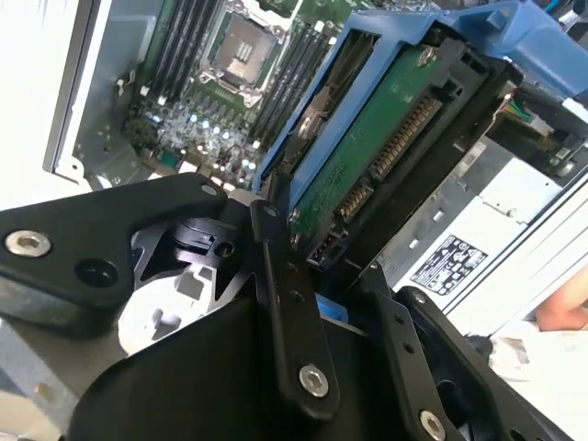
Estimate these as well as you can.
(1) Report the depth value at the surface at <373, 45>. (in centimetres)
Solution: 13.8
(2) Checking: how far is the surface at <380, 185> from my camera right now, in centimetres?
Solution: 10.6
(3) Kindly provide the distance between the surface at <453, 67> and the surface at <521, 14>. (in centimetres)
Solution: 1.7
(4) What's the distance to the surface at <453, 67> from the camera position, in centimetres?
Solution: 9.0
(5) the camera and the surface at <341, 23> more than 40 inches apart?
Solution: no
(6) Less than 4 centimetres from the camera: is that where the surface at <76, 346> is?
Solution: no
